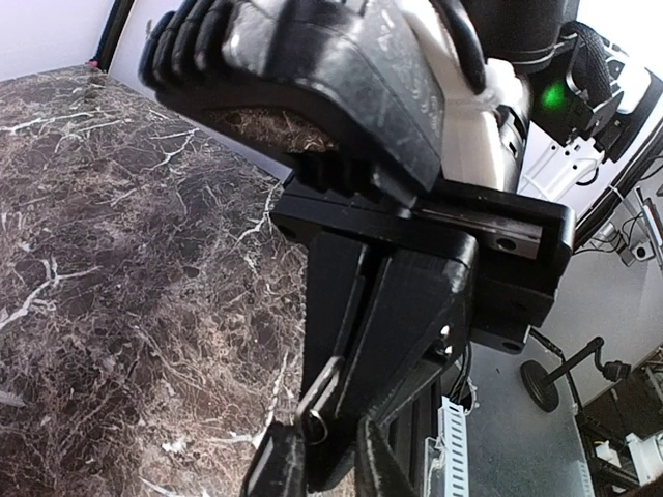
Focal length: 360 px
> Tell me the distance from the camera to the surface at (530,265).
95 millimeters
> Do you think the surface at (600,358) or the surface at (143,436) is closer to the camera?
the surface at (143,436)
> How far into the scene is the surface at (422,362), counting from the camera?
121 millimeters
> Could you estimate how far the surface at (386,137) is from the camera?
47 millimeters
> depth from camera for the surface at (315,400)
90 millimeters
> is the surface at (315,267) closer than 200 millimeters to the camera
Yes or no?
yes
